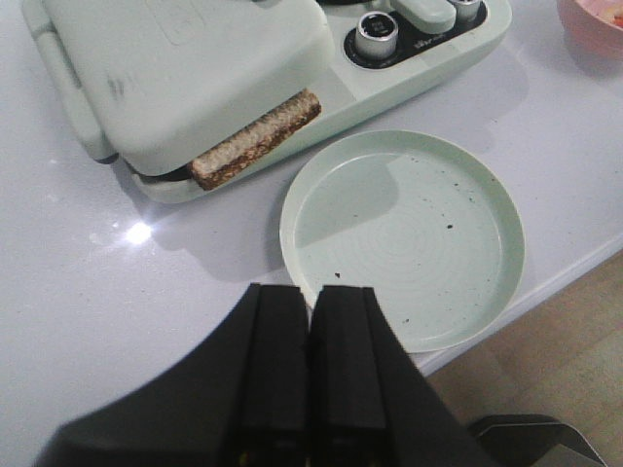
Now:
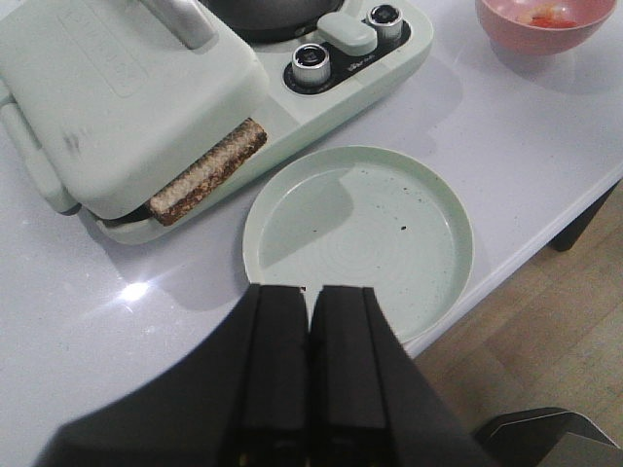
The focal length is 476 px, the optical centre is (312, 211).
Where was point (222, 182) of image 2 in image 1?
[268, 151]
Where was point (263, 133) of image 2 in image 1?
[317, 105]
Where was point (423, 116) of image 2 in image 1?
[484, 108]
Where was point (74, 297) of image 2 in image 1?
[98, 248]
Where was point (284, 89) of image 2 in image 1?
[344, 58]
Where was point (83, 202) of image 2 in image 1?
[122, 154]
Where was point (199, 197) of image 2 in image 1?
[243, 165]
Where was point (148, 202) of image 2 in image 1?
[190, 164]
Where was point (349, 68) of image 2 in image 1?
[416, 45]
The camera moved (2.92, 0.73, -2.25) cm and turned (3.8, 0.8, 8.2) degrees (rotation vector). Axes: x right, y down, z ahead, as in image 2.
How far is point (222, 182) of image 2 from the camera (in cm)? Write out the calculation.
Same point in image 1: (268, 151)
Lens distortion: small
Corrected for the turn = (268, 151) rotated by (-3.8, -0.8, -8.2) degrees = (256, 190)
Disparity in x = 256 − 222 = 34 px
Pixels from centre = 256 − 312 = -56 px
Depth = (focal length × move right − pixels from centre × move ahead) / disparity = (476 × 2.92 − (-56) × (-2.25)) / 34 = (1389.92 − 126) / 34 = 1263.92 / 34 = 37.2 cm
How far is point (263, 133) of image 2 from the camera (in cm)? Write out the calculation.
Same point in image 1: (317, 105)
Lens distortion: small
Corrected for the turn = (317, 105) rotated by (-3.8, -0.8, -8.2) degrees = (298, 138)
Disparity in x = 298 − 263 = 35 px
Pixels from centre = 298 − 312 = -14 px
Depth = (focal length × move right − pixels from centre × move ahead) / disparity = (476 × 2.92 − (-14) × (-2.25)) / 35 = (1389.92 − 31.5) / 35 = 1358.42 / 35 = 38.8 cm
